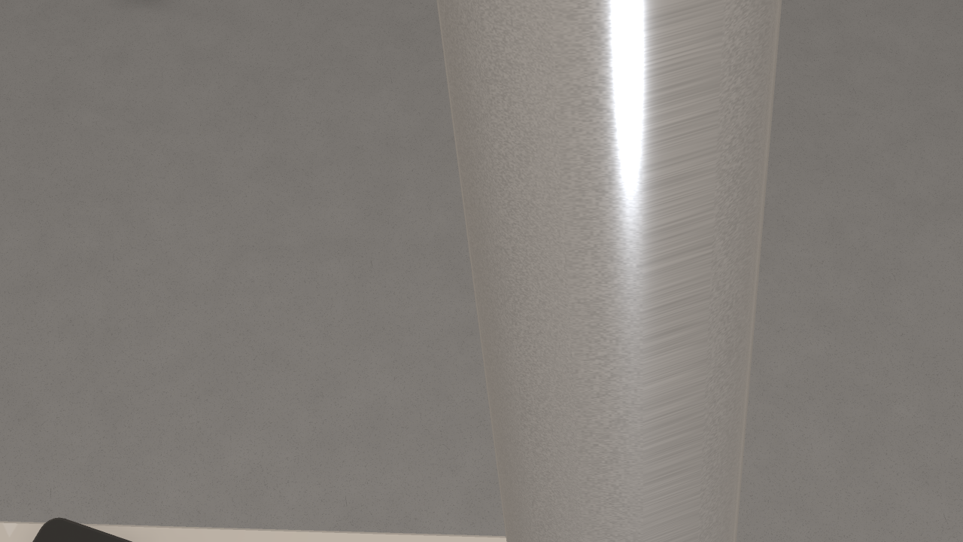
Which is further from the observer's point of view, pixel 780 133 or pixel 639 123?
pixel 780 133

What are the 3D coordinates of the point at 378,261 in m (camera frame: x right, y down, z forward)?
(-0.151, -0.014, 1.792)

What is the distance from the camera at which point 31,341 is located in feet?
5.604

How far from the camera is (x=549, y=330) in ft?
0.974

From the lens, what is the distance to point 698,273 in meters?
0.284

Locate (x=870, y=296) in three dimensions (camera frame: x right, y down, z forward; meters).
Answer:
(0.561, 0.037, 1.754)

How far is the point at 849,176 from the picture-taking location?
6.206 ft

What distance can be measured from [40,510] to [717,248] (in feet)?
4.749

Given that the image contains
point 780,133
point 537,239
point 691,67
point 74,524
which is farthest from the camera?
point 780,133

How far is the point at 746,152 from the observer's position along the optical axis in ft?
0.892

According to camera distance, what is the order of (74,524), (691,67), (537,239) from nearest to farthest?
(691,67), (537,239), (74,524)

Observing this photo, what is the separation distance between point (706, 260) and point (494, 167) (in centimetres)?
5.5

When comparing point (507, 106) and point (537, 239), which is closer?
point (507, 106)

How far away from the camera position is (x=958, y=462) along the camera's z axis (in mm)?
1595

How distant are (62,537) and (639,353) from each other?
21.44 inches

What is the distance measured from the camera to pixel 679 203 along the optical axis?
0.267 metres

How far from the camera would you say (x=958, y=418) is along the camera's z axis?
1.634 metres

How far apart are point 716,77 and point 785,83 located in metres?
1.842

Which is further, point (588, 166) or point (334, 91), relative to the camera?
point (334, 91)

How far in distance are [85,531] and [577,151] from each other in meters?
0.575

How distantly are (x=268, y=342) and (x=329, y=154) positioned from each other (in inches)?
14.10

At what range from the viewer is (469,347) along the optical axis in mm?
1702

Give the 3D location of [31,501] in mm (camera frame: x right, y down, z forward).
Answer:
(-576, 296, 1561)
